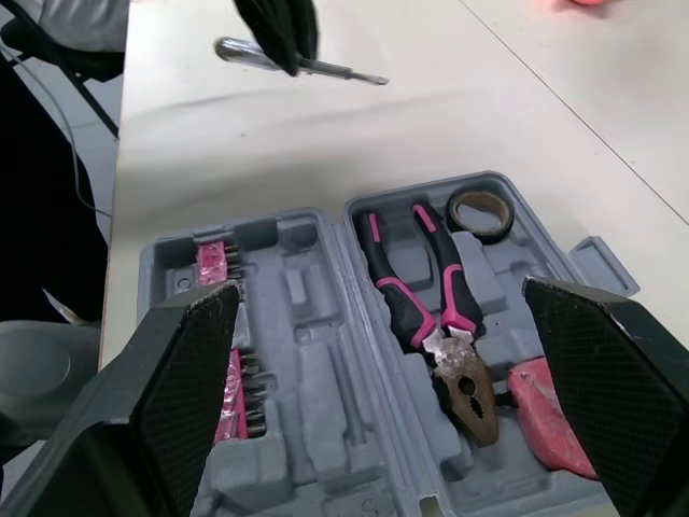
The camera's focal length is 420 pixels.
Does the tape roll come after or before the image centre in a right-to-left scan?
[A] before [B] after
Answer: [A] before
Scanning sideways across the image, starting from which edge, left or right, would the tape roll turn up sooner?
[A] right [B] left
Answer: [A] right
